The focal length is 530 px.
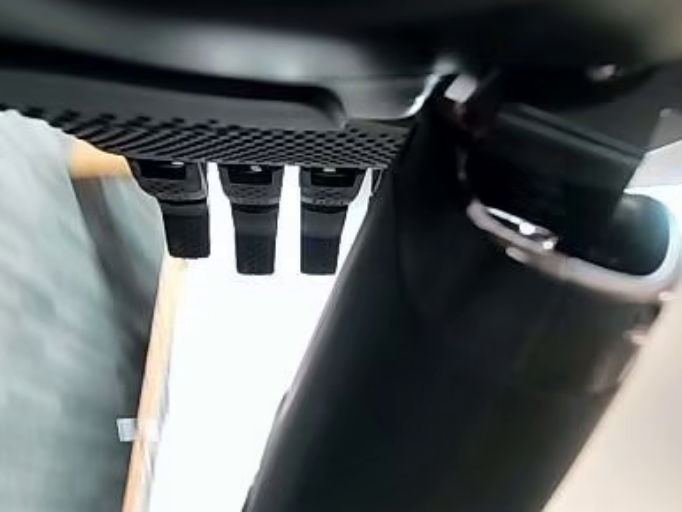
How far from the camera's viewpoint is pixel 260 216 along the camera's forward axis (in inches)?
5.92

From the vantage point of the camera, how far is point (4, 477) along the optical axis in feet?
2.78

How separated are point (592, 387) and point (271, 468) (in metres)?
0.05

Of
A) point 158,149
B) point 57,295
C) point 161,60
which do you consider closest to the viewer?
point 161,60

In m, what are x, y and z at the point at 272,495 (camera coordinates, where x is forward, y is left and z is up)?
(0.085, 0.011, -0.039)

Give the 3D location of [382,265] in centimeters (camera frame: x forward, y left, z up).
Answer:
(7.1, -0.5, -0.1)

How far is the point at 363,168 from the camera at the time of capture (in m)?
0.12

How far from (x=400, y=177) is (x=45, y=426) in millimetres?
1087

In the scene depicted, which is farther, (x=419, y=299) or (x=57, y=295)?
(x=57, y=295)

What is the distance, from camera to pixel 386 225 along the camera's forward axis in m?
0.07

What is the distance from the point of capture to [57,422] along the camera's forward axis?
0.99 m

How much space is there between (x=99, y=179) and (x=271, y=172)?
1.18 m

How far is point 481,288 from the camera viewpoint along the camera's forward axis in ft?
0.21

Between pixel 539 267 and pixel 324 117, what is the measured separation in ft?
0.11

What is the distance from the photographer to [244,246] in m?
0.16

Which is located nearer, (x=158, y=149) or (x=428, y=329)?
(x=428, y=329)

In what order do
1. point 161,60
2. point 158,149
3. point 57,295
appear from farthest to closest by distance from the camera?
point 57,295 → point 158,149 → point 161,60

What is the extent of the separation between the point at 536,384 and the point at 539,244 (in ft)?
0.06

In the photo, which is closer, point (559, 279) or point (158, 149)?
point (559, 279)

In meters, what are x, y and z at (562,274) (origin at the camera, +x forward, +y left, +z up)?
(0.064, -0.026, -0.002)

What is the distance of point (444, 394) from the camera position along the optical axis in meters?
0.07

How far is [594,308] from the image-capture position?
65mm
